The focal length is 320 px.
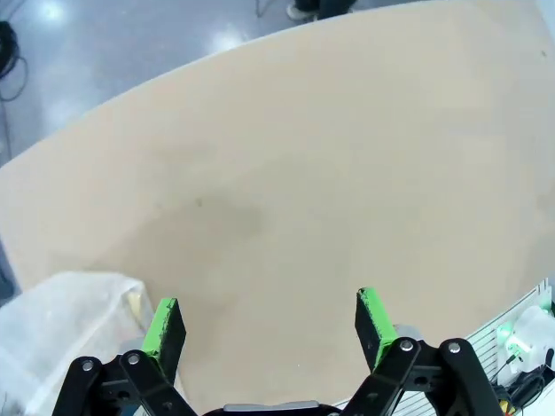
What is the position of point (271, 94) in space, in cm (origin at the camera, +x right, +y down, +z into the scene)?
(-0.8, -15.8, 43.0)

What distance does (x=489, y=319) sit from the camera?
0.50 m

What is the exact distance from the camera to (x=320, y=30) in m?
0.42

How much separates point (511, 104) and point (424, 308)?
1.321 feet

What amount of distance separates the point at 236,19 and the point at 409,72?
3.596 feet

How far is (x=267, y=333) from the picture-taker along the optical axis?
1.525 feet

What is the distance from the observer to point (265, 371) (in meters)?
0.47

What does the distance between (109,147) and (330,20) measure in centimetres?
37.8

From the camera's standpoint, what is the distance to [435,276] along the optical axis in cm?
47.7

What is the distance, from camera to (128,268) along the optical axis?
1.444ft

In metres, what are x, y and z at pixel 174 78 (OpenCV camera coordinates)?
(-0.148, -0.185, 0.419)

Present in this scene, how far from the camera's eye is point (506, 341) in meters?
0.67

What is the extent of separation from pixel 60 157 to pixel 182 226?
0.23 metres

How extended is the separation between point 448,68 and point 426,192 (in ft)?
0.70

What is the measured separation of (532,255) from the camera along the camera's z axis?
1.619ft

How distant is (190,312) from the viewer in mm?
453

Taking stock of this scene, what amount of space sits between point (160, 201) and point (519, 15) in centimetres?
77.9

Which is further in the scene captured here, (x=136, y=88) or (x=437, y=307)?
(x=437, y=307)

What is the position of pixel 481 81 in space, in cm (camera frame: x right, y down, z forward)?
(35.4, -22.1, 44.8)
